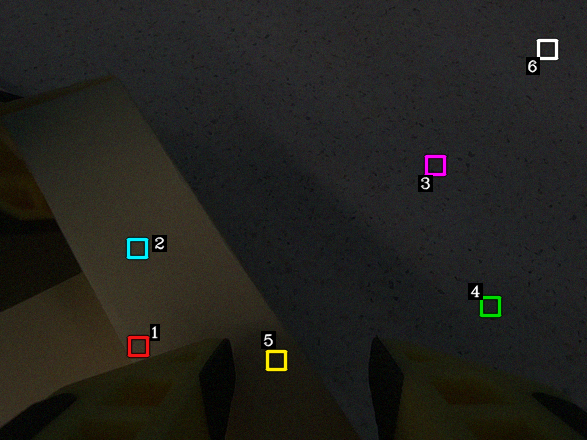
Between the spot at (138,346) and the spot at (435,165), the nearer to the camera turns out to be the spot at (138,346).
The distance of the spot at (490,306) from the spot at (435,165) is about 92 mm.
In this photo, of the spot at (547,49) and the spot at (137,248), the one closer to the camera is the spot at (137,248).
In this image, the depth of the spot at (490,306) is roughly 200 mm.
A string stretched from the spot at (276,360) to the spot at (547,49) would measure 310 mm.
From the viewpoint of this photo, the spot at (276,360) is 100 mm away.
